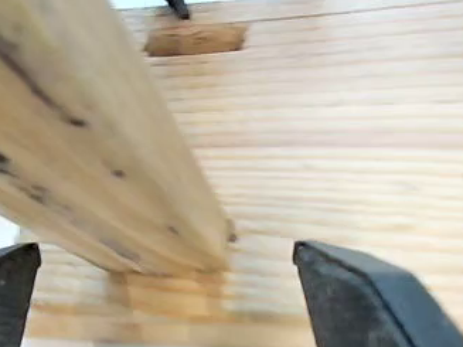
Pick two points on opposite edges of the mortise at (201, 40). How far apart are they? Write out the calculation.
Physical size: about 4.4 cm
Endpoints: (147, 40), (244, 40)
Apparent size = 244 - 147 = 97 px
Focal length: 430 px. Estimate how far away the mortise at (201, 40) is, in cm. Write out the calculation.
Distance = focal length * physical size / apparent size = 430 * 4.4 / 97 = 19.5 cm
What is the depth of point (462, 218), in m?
0.117
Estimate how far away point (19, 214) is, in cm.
9.0
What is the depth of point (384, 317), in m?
0.063
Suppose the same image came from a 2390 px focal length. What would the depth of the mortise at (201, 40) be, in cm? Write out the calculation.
Distance = focal length * physical size / apparent size = 2390 * 4.4 / 97 = 108.4 cm
